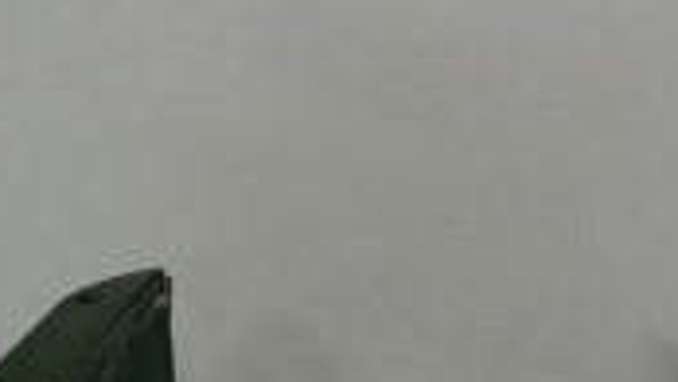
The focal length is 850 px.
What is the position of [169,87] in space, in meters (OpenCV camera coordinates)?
(-0.027, -0.016, 0.141)

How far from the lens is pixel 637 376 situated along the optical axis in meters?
0.11

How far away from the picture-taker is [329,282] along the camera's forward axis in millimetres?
120

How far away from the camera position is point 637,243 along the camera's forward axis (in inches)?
4.80

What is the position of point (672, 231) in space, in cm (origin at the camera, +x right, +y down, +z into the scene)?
(5.0, 0.6, 12.3)

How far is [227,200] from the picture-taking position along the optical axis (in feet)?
0.42

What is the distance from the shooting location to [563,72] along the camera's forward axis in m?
0.14

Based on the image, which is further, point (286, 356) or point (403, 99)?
point (403, 99)

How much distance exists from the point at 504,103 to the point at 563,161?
0.046 ft

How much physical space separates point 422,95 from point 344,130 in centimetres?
1.4

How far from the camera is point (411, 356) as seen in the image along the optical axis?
4.47 inches

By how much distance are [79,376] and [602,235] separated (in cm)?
8.3

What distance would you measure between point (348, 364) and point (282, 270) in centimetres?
1.7

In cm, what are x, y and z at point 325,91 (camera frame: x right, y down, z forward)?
(-0.2, -1.6, 14.0)

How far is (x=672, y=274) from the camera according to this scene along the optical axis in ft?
0.39

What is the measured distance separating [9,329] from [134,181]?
2.8 centimetres

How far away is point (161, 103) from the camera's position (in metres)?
0.14

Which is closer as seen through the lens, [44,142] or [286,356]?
[286,356]

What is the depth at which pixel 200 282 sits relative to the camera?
0.12 metres

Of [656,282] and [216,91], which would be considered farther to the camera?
[216,91]
